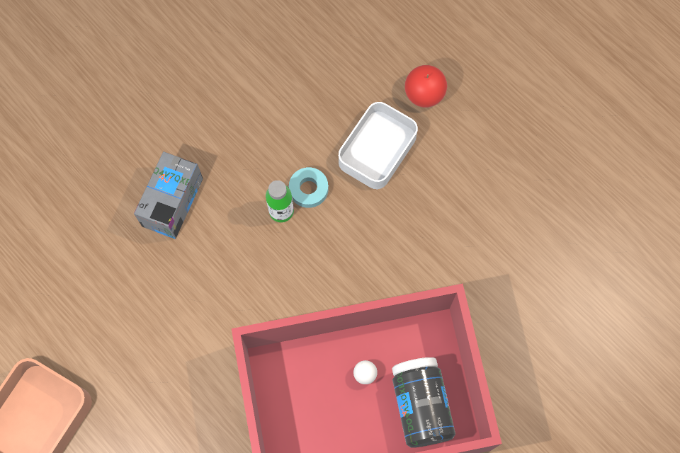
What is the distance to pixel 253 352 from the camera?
66.37 inches

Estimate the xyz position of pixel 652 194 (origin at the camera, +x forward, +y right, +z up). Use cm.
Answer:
(177.4, 56.2, 5.8)

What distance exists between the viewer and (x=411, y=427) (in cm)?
157.9

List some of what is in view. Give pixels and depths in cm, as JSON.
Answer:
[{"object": "ball", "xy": [365, 372], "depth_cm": 163.5}]

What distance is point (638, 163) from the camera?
5.880 ft

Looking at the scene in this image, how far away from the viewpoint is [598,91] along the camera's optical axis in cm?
183.6

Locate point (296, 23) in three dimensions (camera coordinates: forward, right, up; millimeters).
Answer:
(1882, -83, 388)

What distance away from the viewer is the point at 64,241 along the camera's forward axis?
1.751 m

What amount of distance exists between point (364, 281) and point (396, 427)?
0.847 ft

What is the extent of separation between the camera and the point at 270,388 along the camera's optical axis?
1667 millimetres

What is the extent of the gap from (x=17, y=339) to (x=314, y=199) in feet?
1.861

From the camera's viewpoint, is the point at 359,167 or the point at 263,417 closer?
the point at 263,417

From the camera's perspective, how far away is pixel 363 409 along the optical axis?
165.6 cm

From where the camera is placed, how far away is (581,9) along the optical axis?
188.9 cm

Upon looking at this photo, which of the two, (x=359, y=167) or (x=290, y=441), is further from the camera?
(x=359, y=167)

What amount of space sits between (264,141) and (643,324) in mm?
744

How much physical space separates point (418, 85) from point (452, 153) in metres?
0.139
